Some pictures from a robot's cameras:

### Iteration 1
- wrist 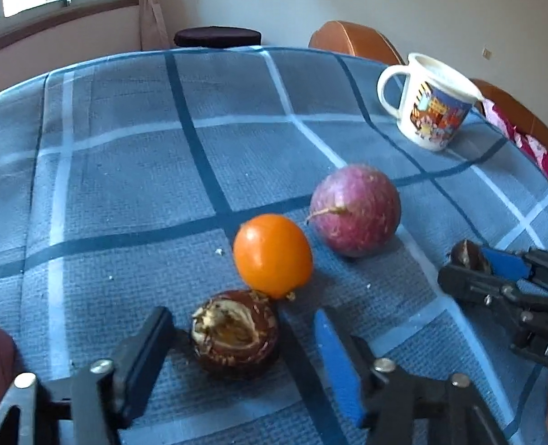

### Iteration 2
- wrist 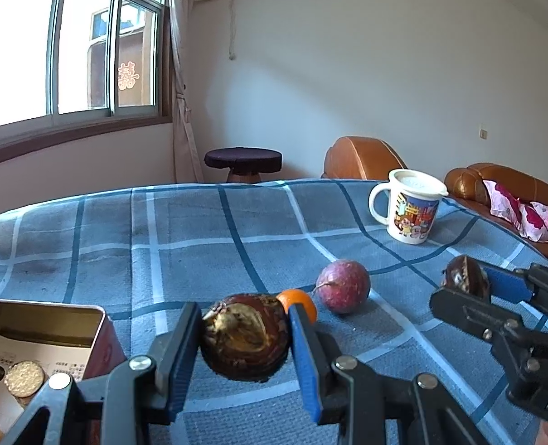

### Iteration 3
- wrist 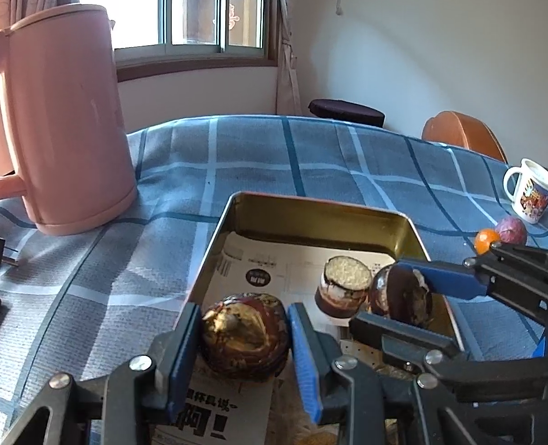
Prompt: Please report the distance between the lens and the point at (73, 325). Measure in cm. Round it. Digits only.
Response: 14

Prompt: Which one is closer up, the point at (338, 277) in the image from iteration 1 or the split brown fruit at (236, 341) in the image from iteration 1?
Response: split brown fruit at (236, 341) in the image from iteration 1

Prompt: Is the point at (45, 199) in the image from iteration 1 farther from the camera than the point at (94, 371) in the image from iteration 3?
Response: Yes

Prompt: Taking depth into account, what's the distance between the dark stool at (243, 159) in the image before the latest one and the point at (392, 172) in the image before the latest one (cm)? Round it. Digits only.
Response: 166

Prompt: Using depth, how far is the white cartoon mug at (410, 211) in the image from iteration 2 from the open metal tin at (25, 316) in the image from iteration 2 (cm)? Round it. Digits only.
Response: 48

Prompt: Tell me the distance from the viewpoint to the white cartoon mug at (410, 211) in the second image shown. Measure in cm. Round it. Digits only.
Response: 38

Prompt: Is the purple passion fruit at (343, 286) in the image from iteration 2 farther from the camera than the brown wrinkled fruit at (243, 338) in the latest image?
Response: Yes

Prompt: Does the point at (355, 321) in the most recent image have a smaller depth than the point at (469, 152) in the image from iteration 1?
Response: Yes

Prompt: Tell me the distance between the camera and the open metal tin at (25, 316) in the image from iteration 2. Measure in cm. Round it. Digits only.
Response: 15

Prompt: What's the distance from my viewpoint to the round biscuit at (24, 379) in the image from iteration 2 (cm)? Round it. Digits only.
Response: 10

